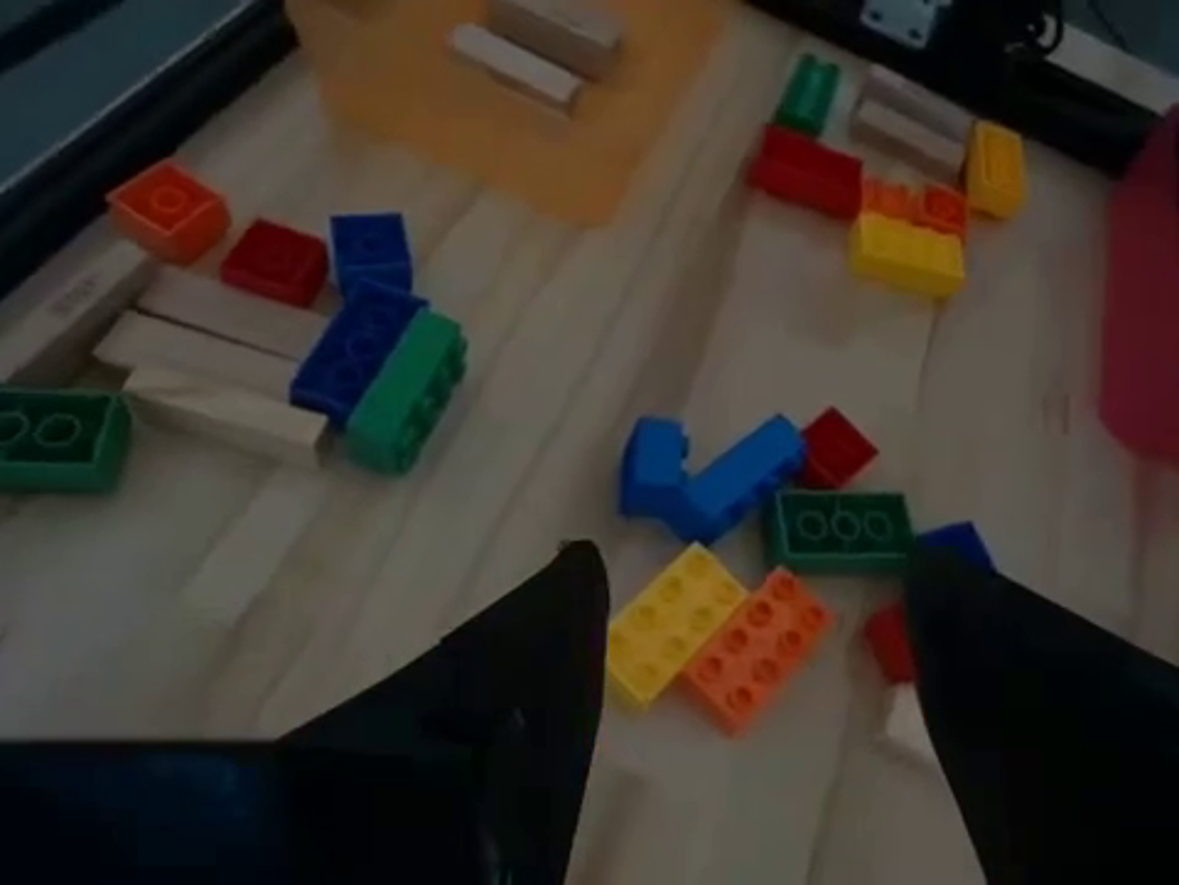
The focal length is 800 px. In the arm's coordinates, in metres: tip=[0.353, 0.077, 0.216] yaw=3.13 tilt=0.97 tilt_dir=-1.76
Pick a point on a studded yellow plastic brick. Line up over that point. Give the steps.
Studded yellow plastic brick: at (674, 615)
Going straight down, the gripper lands at: (567, 833)
Offset right in the picture ≈ 0.032 m
Offset up in the picture ≈ 0.076 m
Picture right, in the arm's axes = (cos(yaw), sin(yaw)) = (cos(3.13), sin(3.13)) = (-1.000, 0.012)
Picture up, in the arm's axes = (-sin(yaw), cos(yaw)) = (-0.012, -1.000)
Move = offset right * picture right + offset up * picture up = 0.032 * (-1.000, 0.012) + 0.076 * (-0.012, -1.000) = (-0.033, -0.076) m
Target = tip + move = (0.353, 0.077) + (-0.033, -0.076) = (0.320, 0.001) m
Distance to move = sqrt((-0.033)^2 + (-0.076)^2) = 0.083 m
Already lined up (within 0.02 m)? 0.083 >= 0.02, so no
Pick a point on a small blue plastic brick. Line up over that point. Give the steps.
Small blue plastic brick: at (369, 234)
Going straight down, the gripper lands at: (567, 833)
Offset right in the picture ≈ -0.117 m
Offset up in the picture ≈ 0.235 m
Picture right, in the arm's axes = (cos(yaw), sin(yaw)) = (cos(3.13), sin(3.13)) = (-1.000, 0.012)
Picture up, in the arm's axes = (-sin(yaw), cos(yaw)) = (-0.012, -1.000)
Move = offset right * picture right + offset up * picture up = -0.117 * (-1.000, 0.012) + 0.235 * (-0.012, -1.000) = (0.114, -0.236) m
Target = tip + move = (0.353, 0.077) + (0.114, -0.236) = (0.467, -0.159) m
Distance to move = sqrt(0.114^2 + (-0.236)^2) = 0.262 m
Already lined up (within 0.02 m)? 0.262 >= 0.02, so no
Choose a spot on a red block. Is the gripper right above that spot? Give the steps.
Red block: at (276, 261)
Going straight down, the gripper lands at: (567, 833)
Offset right in the picture ≈ -0.150 m
Offset up in the picture ≈ 0.212 m
Picture right, in the arm's axes = (cos(yaw), sin(yaw)) = (cos(3.13), sin(3.13)) = (-1.000, 0.012)
Picture up, in the arm's axes = (-sin(yaw), cos(yaw)) = (-0.012, -1.000)
Move = offset right * picture right + offset up * picture up = -0.150 * (-1.000, 0.012) + 0.212 * (-0.012, -1.000) = (0.147, -0.214) m
Target = tip + move = (0.353, 0.077) + (0.147, -0.214) = (0.500, -0.137) m
Distance to move = sqrt(0.147^2 + (-0.214)^2) = 0.260 m
Lined up (within 0.02 m)? 0.260 >= 0.02, so no
